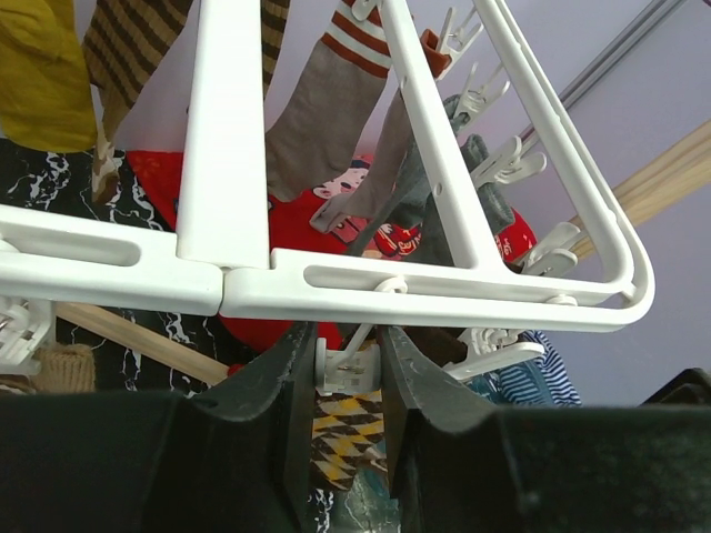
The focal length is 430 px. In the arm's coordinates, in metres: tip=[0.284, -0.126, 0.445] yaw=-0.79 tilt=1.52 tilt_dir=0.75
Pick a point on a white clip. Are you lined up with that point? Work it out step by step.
White clip: at (342, 366)
Spot straight below the gripper: (351, 326)
Offset right in the image ≈ -0.004 m
Offset up in the image ≈ -0.017 m
Image right, in the arm's axes = (cos(yaw), sin(yaw)) = (cos(-0.79), sin(-0.79)) = (0.704, -0.710)
Image up, in the arm's axes = (-sin(yaw), cos(yaw)) = (0.710, 0.704)
Move = offset right × image right + offset up × image up = -0.004 × (0.704, -0.710) + (-0.017) × (0.710, 0.704) = (-0.015, -0.009) m
New position = tip + move = (0.284, -0.126) + (-0.015, -0.009) = (0.269, -0.135) m
Distance to move = √((-0.015)² + (-0.009)²) = 0.017 m
Lined up (within 0.02 m)? 0.017 < 0.02, so yes
